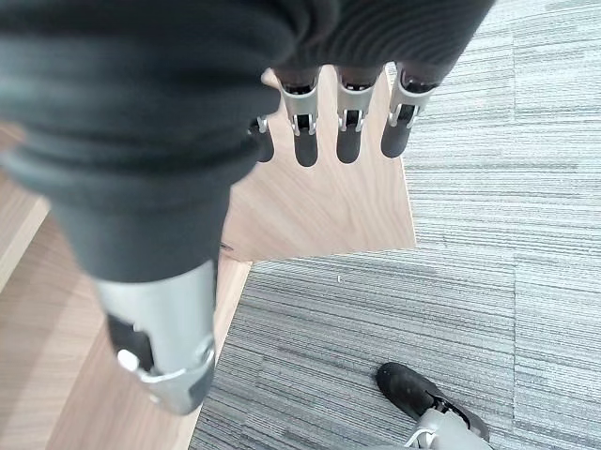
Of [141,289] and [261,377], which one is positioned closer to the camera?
[141,289]

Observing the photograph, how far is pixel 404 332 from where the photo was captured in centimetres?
56.2

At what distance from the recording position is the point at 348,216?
0.540m

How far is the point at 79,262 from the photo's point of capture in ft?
0.198

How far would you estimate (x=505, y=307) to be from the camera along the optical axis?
0.521 meters

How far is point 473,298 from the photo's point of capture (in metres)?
0.546

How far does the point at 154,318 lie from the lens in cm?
6.4

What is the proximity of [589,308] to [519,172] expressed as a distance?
0.294 meters

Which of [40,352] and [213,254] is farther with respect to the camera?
[40,352]

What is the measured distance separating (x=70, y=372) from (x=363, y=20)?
71.2 centimetres

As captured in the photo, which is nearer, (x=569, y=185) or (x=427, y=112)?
(x=569, y=185)

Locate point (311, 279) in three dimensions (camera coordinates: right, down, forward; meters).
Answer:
(0.059, 0.094, 0.691)

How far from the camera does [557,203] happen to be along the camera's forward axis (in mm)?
565

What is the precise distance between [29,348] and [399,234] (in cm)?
68.8

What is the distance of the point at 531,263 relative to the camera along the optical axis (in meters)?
0.537

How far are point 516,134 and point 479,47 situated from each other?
0.376 meters

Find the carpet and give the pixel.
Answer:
[470,282]

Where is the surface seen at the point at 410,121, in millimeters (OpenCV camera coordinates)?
(62, -59, 149)
